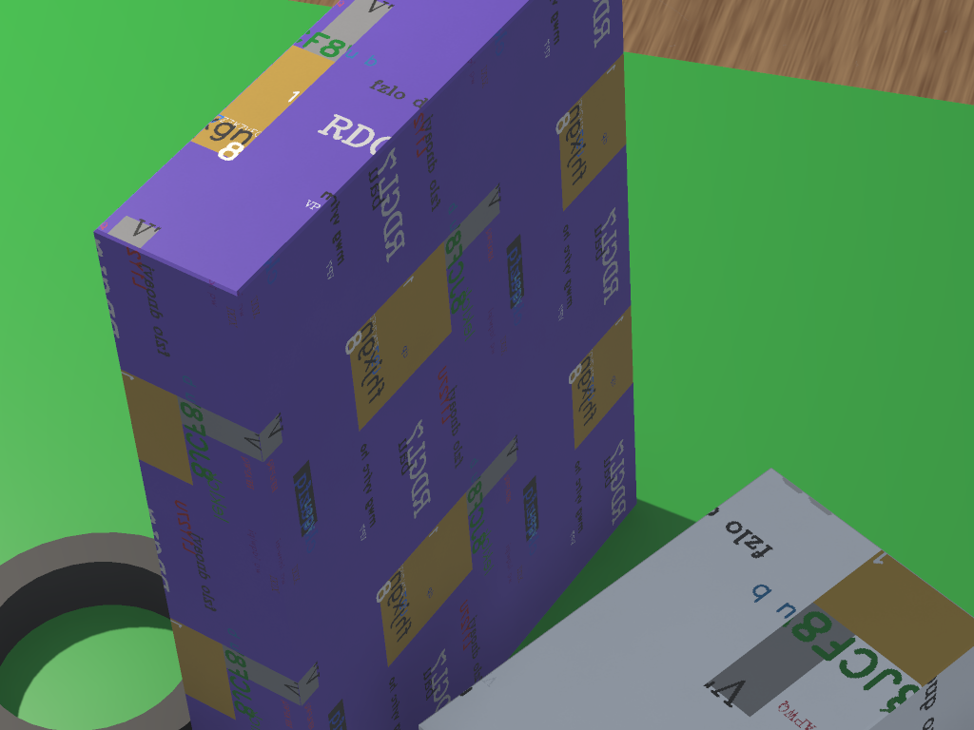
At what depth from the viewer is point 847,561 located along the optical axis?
1029mm

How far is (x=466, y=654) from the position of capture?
1056 mm

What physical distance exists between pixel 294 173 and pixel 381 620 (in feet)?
0.60

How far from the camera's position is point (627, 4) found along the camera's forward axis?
2.42 meters

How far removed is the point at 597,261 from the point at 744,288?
199 millimetres

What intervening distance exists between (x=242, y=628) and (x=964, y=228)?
0.41 meters

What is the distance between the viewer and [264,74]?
2.948 ft

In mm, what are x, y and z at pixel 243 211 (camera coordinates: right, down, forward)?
(-68, -43, 858)

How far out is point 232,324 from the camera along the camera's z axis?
0.84m

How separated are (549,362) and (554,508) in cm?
7.1

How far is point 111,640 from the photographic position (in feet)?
3.63

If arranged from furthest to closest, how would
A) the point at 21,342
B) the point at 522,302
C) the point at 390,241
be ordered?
1. the point at 21,342
2. the point at 522,302
3. the point at 390,241

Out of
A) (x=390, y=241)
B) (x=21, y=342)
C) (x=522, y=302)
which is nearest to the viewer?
(x=390, y=241)

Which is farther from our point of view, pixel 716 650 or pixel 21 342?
pixel 21 342

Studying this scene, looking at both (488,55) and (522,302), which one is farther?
(522,302)

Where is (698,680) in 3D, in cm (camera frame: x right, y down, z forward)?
(6.8, 10.2, 99.8)

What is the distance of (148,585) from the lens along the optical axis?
110.3 centimetres

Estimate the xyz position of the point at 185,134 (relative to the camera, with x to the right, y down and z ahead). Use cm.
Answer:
(-12.7, -9.7, 129.7)

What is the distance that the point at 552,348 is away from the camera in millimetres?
1021

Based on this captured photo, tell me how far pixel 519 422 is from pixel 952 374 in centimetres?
22.7

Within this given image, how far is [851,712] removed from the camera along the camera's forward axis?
985 mm

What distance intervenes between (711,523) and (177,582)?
0.634 feet

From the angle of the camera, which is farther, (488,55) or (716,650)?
(716,650)
